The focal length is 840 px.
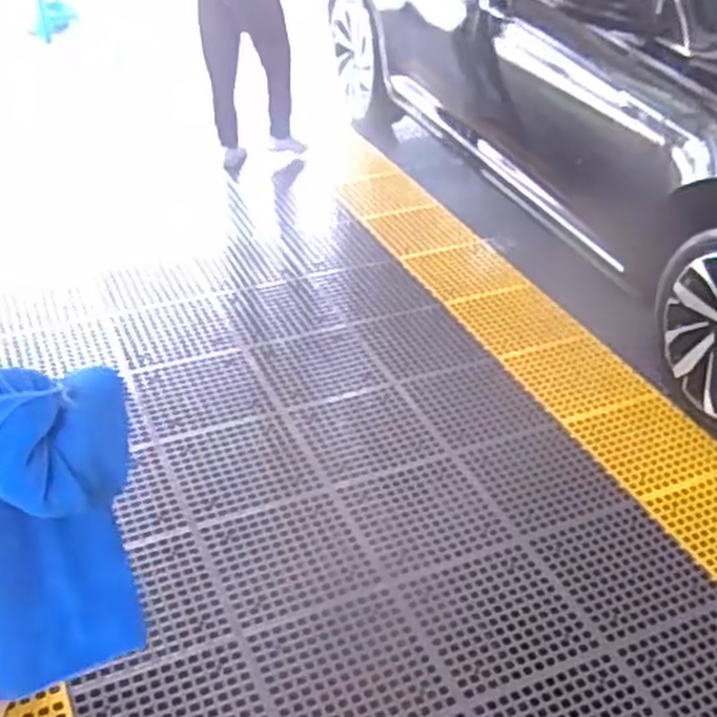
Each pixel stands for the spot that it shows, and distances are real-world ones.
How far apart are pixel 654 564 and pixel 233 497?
1227 mm

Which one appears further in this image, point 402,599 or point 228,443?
point 228,443

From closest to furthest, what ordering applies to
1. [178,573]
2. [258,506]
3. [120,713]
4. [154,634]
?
1. [120,713]
2. [154,634]
3. [178,573]
4. [258,506]

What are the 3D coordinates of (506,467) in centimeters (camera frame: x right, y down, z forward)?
(47.2, 35.3, 262.4)

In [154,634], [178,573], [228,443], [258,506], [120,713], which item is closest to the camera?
[120,713]

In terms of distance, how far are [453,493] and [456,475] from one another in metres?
0.081

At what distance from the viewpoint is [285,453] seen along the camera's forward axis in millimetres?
2620

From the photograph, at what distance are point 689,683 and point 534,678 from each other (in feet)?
1.296

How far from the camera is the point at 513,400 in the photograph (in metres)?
2.898

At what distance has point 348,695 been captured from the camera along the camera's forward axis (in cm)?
183.0

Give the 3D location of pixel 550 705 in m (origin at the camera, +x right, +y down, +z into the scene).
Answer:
(0.448, 0.811, 1.837)

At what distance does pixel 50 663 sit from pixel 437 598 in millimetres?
1161

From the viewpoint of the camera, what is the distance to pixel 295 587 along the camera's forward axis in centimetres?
212.7

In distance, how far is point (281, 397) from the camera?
2890 mm

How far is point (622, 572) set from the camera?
2.240 metres

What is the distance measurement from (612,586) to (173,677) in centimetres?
117.7

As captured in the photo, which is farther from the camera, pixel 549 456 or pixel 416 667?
pixel 549 456

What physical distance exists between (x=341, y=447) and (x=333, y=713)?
3.308 feet

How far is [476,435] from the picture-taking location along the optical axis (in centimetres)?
275.2

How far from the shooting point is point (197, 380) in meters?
2.945

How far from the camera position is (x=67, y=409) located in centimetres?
101.1

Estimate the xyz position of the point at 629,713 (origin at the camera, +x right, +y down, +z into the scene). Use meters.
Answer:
(0.639, 0.836, 1.844)

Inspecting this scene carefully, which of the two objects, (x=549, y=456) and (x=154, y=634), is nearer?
(x=154, y=634)
